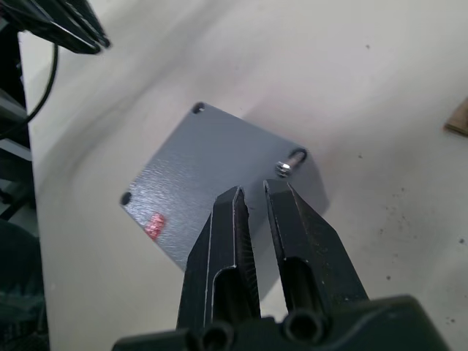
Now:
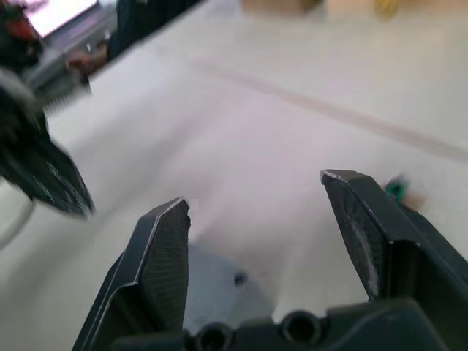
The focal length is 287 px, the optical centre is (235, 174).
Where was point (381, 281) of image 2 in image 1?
on the gripper
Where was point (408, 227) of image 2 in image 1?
on the gripper
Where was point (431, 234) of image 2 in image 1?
on the gripper
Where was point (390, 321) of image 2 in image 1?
on the gripper
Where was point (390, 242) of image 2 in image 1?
on the gripper
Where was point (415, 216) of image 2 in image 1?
on the gripper
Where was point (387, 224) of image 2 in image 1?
on the gripper
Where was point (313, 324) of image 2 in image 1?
on the gripper
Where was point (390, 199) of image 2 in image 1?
on the gripper
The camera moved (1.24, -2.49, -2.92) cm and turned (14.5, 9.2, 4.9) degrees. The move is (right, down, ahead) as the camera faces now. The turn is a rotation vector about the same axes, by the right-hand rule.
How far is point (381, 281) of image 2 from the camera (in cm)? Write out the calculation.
In image 1: it moves with the camera, so can't triangulate
Depth by eye: about 6.6 cm
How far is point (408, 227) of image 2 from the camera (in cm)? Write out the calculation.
In image 1: it moves with the camera, so can't triangulate
Depth by eye: about 6.3 cm
